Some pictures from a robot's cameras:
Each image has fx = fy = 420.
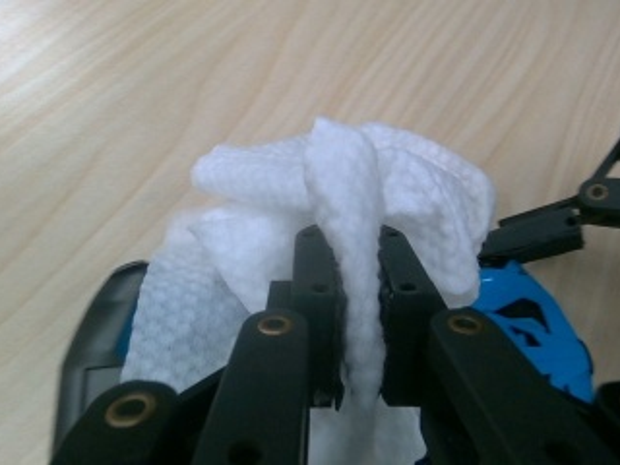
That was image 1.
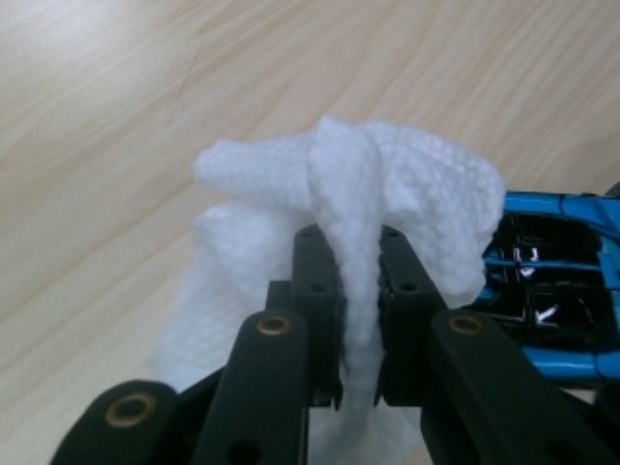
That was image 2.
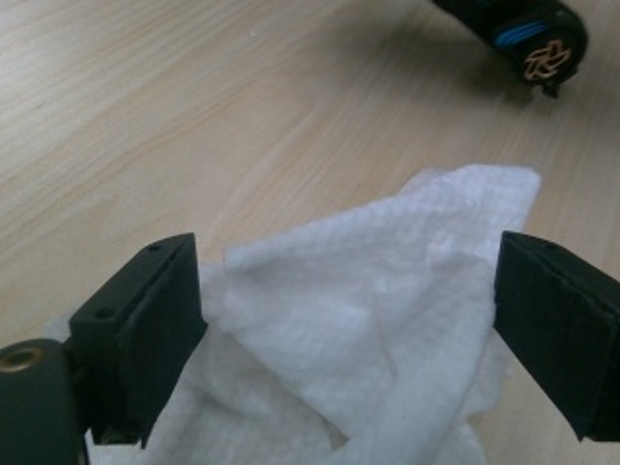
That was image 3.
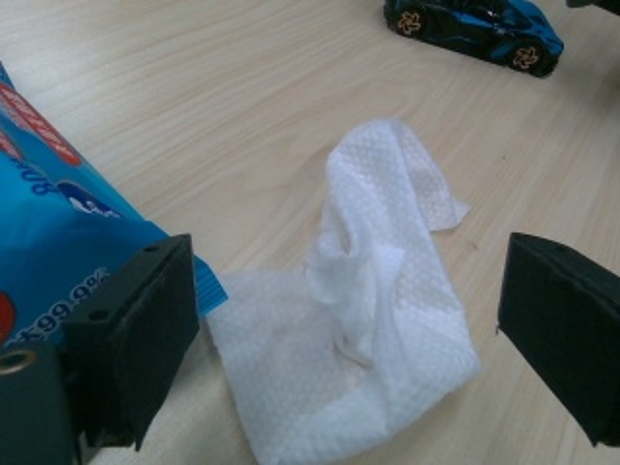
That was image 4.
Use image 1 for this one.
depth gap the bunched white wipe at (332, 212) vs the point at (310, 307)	2.0 centimeters.
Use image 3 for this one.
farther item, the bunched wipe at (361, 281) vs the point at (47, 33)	The point at (47, 33).
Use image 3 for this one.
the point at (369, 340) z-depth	9.7 centimeters.
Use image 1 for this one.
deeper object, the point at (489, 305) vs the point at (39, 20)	The point at (39, 20).
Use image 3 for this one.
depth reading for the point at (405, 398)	9.3 centimeters.
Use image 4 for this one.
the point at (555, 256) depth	8.4 centimeters.
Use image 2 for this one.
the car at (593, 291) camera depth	12.9 centimeters.
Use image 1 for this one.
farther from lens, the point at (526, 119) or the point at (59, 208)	The point at (526, 119).
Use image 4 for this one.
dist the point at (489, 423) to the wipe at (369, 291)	6.9 centimeters.
